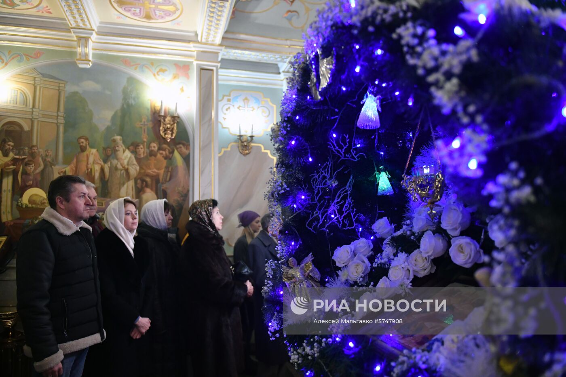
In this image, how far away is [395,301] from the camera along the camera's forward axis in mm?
1622

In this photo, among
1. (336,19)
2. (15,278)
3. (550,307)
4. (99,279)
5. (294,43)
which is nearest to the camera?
(550,307)

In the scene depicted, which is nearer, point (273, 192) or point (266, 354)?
point (273, 192)

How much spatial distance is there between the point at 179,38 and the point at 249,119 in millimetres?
1545

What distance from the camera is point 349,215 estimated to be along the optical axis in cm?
212

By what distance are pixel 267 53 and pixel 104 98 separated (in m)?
2.33

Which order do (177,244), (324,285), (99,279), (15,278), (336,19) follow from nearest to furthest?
1. (336,19)
2. (324,285)
3. (99,279)
4. (177,244)
5. (15,278)

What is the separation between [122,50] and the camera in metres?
4.76

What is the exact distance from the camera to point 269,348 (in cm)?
359

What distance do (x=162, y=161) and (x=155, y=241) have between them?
187 centimetres

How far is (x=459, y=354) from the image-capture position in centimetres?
100

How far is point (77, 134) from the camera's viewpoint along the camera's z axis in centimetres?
456

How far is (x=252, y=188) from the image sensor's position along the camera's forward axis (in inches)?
224

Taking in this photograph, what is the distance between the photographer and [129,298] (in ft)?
8.86

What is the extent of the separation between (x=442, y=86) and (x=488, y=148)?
0.19 m

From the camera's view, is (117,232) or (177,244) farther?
(177,244)

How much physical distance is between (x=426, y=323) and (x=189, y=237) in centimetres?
215

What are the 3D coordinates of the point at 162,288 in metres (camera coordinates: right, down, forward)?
(-0.99, 0.82, 3.01)

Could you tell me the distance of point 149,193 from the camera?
4660mm

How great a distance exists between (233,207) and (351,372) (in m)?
4.31

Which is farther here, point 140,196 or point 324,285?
point 140,196

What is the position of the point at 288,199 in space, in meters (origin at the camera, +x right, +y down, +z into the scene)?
(0.03, 0.06, 2.04)

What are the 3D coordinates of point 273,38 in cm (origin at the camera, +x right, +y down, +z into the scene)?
(-14, -216, 530)
